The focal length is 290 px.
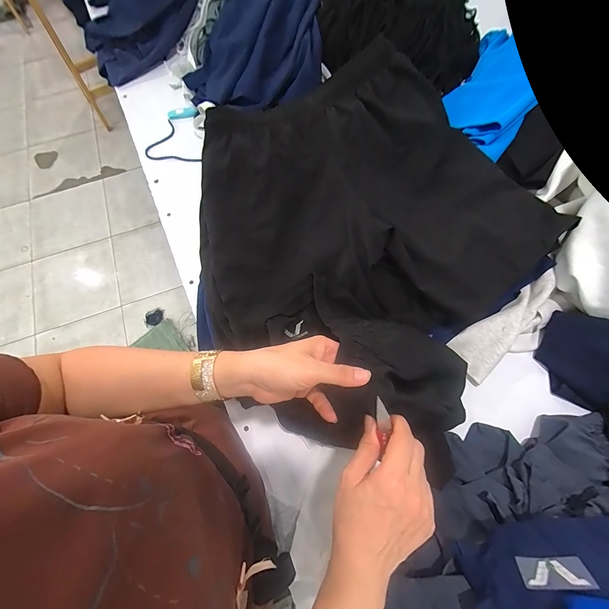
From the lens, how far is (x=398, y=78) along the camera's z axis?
457 millimetres

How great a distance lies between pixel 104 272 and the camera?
1407 millimetres

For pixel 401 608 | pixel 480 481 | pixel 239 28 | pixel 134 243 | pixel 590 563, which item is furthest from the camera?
pixel 134 243

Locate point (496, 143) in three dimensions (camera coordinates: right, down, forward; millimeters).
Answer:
(352, -295, 530)

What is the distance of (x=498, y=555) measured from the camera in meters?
0.30

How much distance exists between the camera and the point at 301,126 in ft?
1.52

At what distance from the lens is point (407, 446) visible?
25.2cm

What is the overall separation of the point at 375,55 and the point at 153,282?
4.135ft

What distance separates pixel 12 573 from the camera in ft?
0.42

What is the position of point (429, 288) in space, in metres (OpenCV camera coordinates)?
(0.189, -0.025, 0.435)

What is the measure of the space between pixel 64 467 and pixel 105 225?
1.69 meters

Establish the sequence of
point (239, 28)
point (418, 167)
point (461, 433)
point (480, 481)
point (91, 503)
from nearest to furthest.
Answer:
1. point (91, 503)
2. point (480, 481)
3. point (461, 433)
4. point (418, 167)
5. point (239, 28)

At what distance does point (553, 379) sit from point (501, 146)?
0.42m

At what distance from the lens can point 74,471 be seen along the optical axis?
16.6 centimetres

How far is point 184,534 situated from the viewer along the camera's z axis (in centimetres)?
20.7

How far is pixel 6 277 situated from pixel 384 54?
1785 millimetres

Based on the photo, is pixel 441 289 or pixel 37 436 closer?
pixel 37 436

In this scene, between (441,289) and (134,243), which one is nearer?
(441,289)

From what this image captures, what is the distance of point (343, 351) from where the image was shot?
11.66 inches

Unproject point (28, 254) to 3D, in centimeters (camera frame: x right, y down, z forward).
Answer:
(-134.0, -24.4, 140.2)

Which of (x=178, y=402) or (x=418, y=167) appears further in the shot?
(x=418, y=167)

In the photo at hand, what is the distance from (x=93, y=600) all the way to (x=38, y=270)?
1725 mm

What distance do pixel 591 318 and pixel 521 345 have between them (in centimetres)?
10.3
